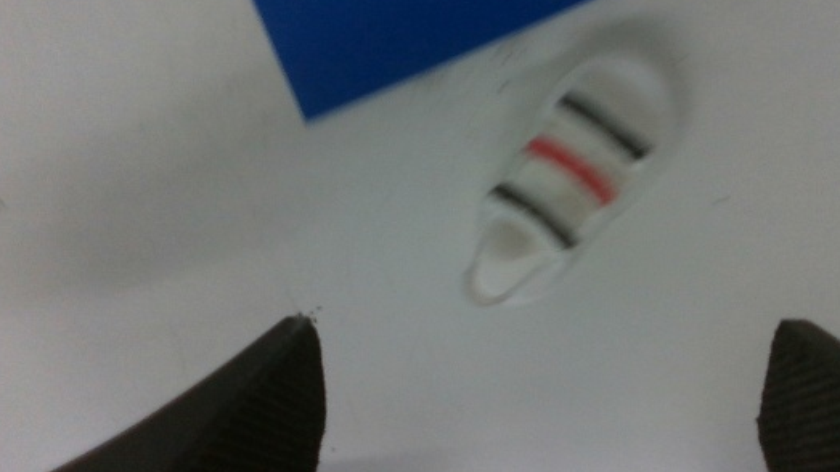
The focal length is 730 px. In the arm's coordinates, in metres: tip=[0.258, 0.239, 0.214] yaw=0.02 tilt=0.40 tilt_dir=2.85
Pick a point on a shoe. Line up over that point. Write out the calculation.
Shoe: pixel (572, 175)
Going straight down, the gripper lands at: (697, 167)
Offset right in the picture ≈ -0.039 m
Offset up in the picture ≈ 0.002 m
Picture right, in the arm's axes = (cos(yaw), sin(yaw)) = (cos(0.02), sin(0.02)) = (1.000, 0.020)
Picture up, in the arm's axes = (-sin(yaw), cos(yaw)) = (-0.020, 1.000)
Move = offset right × picture right + offset up × picture up = -0.039 × (1.000, 0.020) + 0.002 × (-0.020, 1.000) = (-0.039, 0.001) m
New position = tip + move = (0.258, 0.239) + (-0.039, 0.001) = (0.219, 0.240) m
Length of the move = √((-0.039)² + 0.001²) = 0.039 m
Lined up already (within 0.02 m)? 0.039 ≥ 0.02, so no
